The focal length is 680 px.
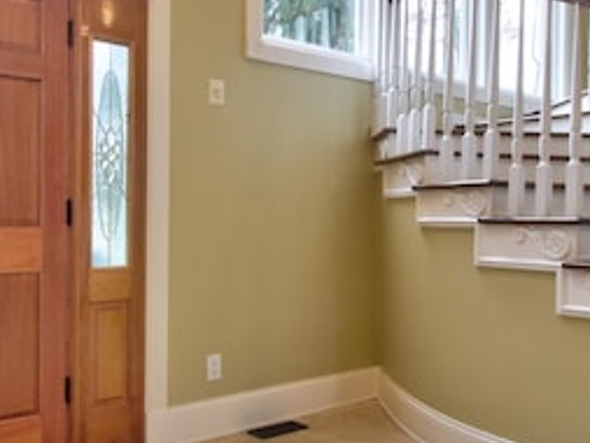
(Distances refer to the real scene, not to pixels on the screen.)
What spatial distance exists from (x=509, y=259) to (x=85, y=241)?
1.74 m

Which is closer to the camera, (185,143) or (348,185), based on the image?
(185,143)

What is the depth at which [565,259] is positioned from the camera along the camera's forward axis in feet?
8.27

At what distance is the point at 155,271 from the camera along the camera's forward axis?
3.03m

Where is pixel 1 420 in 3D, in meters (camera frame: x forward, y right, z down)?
(2.69, -1.16, 0.78)

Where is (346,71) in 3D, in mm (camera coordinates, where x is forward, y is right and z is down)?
(3751, 281, -825)

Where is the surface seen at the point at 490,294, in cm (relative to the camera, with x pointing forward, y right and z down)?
(280, 80, 30)

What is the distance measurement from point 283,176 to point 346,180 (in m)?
0.45

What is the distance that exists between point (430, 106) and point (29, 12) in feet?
5.96

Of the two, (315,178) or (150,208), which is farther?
(315,178)

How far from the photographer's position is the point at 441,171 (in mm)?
3153

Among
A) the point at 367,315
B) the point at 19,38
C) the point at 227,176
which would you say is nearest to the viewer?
the point at 19,38

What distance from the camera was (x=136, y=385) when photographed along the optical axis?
3.03m

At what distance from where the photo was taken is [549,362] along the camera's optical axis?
257 cm

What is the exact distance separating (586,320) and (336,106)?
71.1 inches

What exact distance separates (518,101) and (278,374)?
177cm

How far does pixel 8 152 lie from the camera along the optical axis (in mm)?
2695

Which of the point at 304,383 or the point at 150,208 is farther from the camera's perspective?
the point at 304,383

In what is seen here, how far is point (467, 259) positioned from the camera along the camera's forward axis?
2.92 meters

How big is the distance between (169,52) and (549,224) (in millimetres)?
1762

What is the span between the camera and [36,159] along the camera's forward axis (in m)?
2.76

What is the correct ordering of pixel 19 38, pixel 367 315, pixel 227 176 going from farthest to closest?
pixel 367 315 → pixel 227 176 → pixel 19 38

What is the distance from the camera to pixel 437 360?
3108 millimetres
